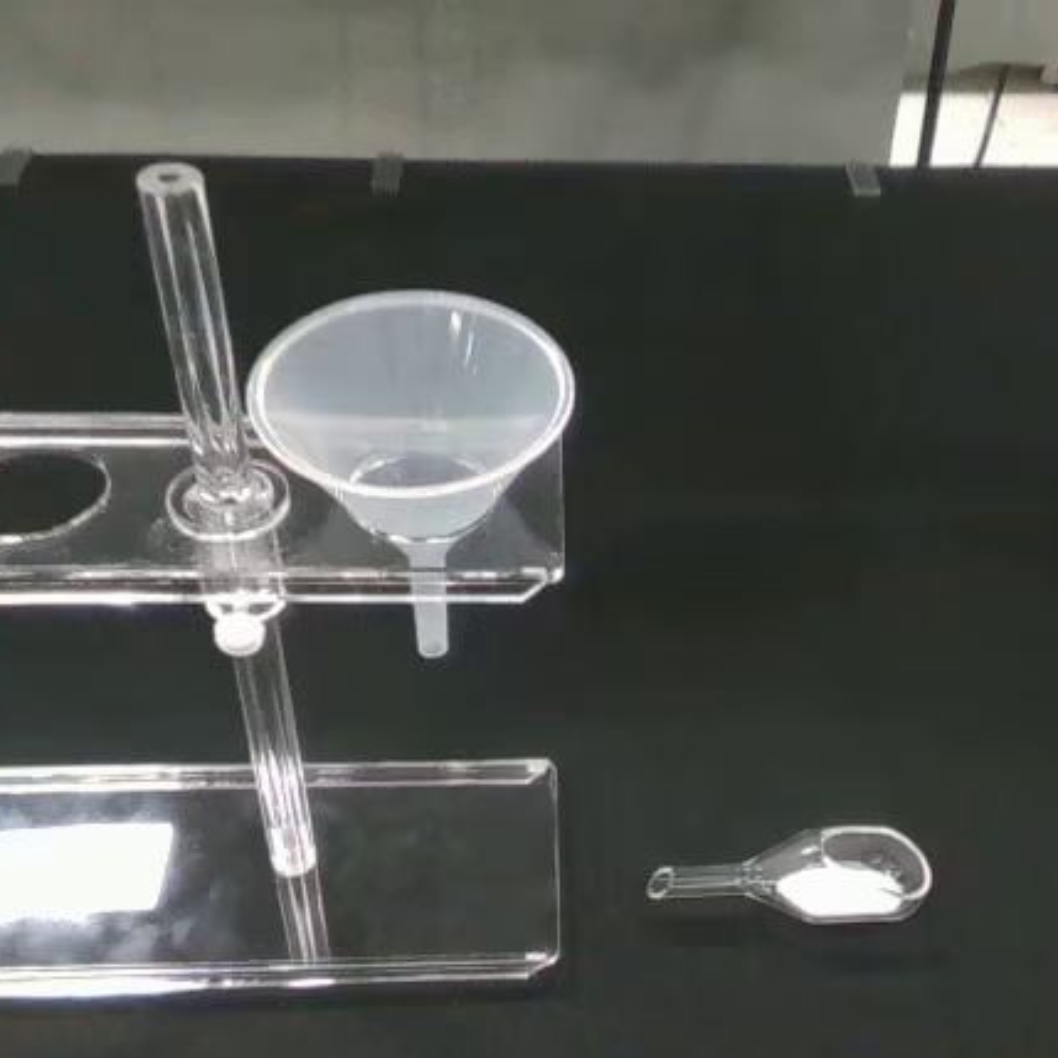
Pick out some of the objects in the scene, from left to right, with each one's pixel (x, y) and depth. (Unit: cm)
- clear glass tube: [173, 205]; 38.3 cm
- clear glass tube: [262, 681]; 49.1 cm
- clear scoop: [415, 410]; 45.5 cm
- clear scoop: [839, 874]; 57.1 cm

